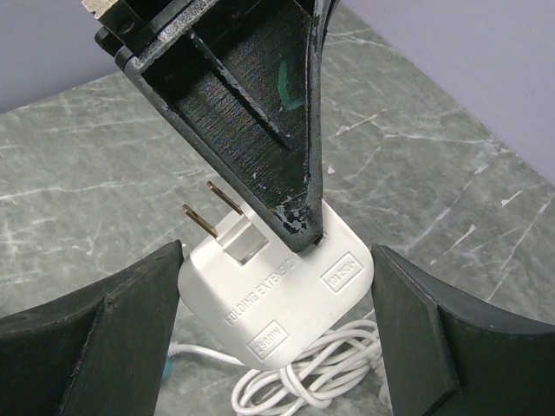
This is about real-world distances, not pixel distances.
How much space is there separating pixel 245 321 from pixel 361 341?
30.4cm

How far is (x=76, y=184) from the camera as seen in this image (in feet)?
1.60

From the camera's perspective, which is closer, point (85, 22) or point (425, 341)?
point (425, 341)

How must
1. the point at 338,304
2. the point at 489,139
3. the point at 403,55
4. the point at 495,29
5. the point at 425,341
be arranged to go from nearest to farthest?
the point at 425,341, the point at 338,304, the point at 495,29, the point at 489,139, the point at 403,55

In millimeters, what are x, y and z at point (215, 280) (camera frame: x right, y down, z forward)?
(-23, 26, 139)

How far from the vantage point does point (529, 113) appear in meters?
0.53

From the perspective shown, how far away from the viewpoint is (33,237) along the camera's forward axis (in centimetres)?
45.1

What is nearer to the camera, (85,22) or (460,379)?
(460,379)

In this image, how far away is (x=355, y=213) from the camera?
0.49 m

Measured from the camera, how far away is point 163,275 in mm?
129

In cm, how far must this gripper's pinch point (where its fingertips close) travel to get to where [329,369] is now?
28.2

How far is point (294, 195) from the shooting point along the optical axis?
0.435 feet

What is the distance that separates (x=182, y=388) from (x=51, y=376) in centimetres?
35.4

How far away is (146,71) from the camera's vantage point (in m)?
0.12

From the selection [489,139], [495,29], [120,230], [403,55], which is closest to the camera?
[120,230]

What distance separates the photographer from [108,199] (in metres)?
0.48

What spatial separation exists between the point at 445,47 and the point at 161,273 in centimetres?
62.3

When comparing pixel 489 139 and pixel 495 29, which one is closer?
pixel 495 29

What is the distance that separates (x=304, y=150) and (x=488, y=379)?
9.0 centimetres

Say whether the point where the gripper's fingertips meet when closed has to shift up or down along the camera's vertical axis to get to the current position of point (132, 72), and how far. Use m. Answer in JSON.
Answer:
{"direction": "up", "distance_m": 0.060}

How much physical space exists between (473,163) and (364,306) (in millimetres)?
288

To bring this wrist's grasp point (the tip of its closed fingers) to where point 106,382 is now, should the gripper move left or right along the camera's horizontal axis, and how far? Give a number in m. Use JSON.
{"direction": "left", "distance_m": 0.041}

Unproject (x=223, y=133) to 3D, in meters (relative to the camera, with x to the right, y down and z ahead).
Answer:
(-0.018, -0.025, 0.129)

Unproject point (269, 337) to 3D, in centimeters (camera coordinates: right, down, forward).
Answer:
(-0.3, 4.7, 13.7)

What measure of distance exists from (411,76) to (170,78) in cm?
60.3

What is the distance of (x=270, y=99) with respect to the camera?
0.13 meters

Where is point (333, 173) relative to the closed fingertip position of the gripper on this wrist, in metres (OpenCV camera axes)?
(0.078, -0.066, 0.375)
